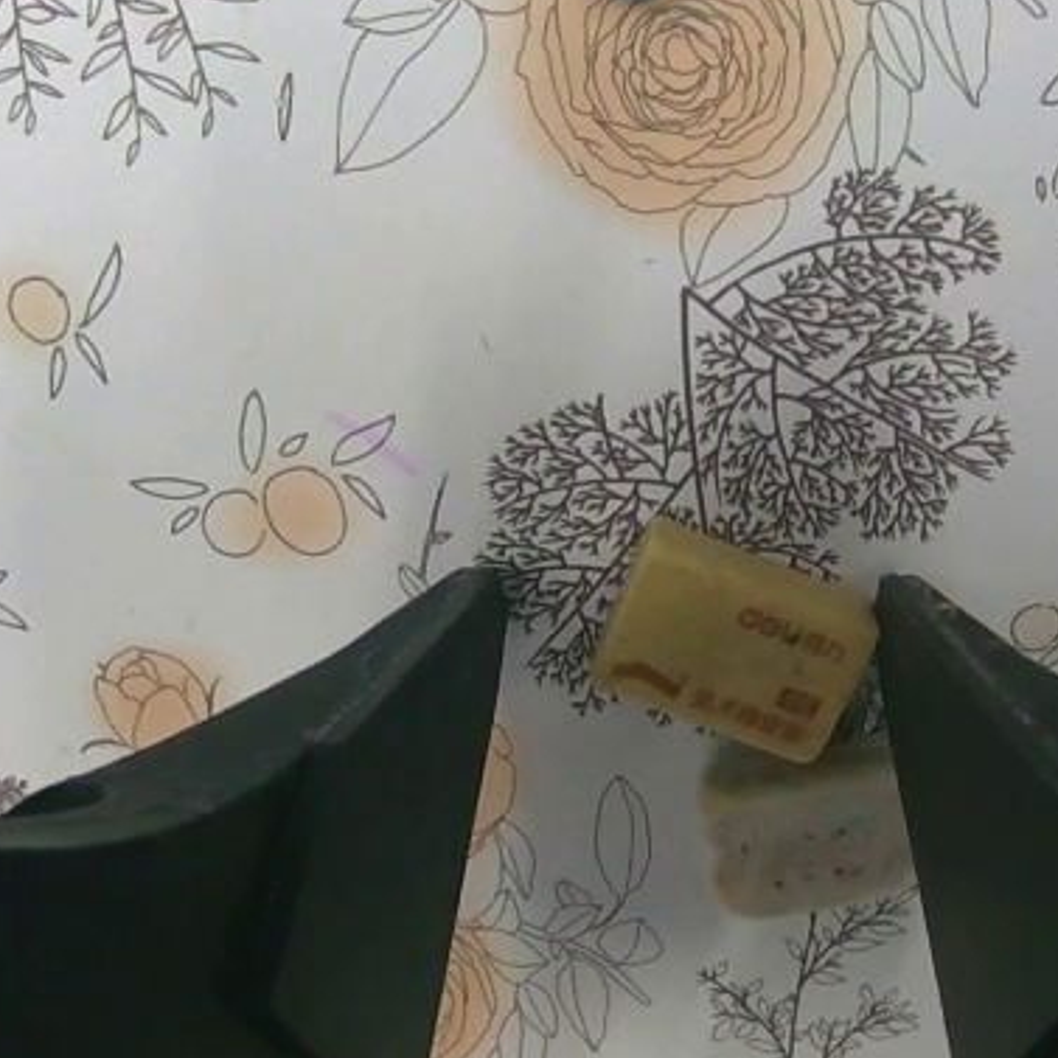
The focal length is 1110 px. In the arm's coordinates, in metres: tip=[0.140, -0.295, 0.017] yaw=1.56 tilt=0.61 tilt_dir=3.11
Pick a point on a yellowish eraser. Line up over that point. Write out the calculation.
Yellowish eraser: at (728, 638)
Going straight down, the gripper lands at: (686, 597)
Gap right in the picture ≈ 0.005 m
Gap up in the picture ≈ -0.001 m
Picture right, in the arm's axes = (cos(yaw), sin(yaw)) = (cos(1.56), sin(1.56)) = (0.011, 1.000)
Picture up, in the arm's axes = (-sin(yaw), cos(yaw)) = (-1.000, 0.011)
Move = gap right × picture right + gap up × picture up = 0.005 × (0.011, 1.000) + (-0.001) × (-1.000, 0.011) = (0.001, 0.005) m
Target = tip + move = (0.140, -0.295) + (0.001, 0.005) = (0.141, -0.290) m
Distance to move = √(0.001² + 0.005²) = 0.005 m
Lined up before moving (within 0.02 m)? 0.005 < 0.02, so yes
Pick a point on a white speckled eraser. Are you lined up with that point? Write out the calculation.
White speckled eraser: at (809, 834)
Going straight down, the gripper lands at: (686, 597)
Gap right in the picture ≈ 0.016 m
Gap up in the picture ≈ -0.032 m
Picture right, in the arm's axes = (cos(yaw), sin(yaw)) = (cos(1.56), sin(1.56)) = (0.011, 1.000)
Picture up, in the arm's axes = (-sin(yaw), cos(yaw)) = (-1.000, 0.011)
Move = gap right × picture right + gap up × picture up = 0.016 × (0.011, 1.000) + (-0.032) × (-1.000, 0.011) = (0.032, 0.016) m
Target = tip + move = (0.140, -0.295) + (0.032, 0.016) = (0.172, -0.279) m
Distance to move = √(0.032² + 0.016²) = 0.036 m
Lined up (within 0.02 m)? 0.036 ≥ 0.02, so no
